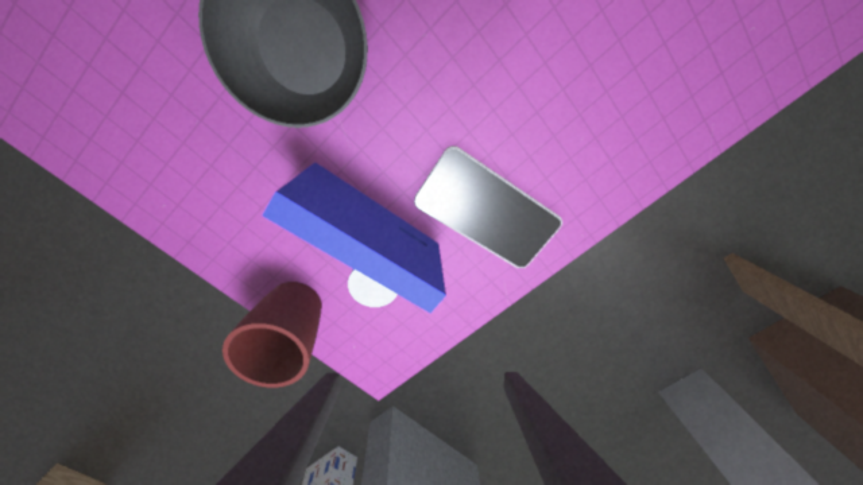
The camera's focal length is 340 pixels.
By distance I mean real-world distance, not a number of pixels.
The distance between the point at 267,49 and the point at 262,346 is 31.0 cm.
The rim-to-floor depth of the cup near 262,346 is 8.8 cm.
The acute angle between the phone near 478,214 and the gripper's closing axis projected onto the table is 32 deg.
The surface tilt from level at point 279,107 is 60 deg.
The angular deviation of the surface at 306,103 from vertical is 40 deg.
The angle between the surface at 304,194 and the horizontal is 90 deg.
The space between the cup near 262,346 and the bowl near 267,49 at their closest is 18.2 cm.
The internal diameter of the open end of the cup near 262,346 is 7.4 cm.
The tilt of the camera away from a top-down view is 25 deg.
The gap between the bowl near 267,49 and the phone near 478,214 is 10.3 cm.
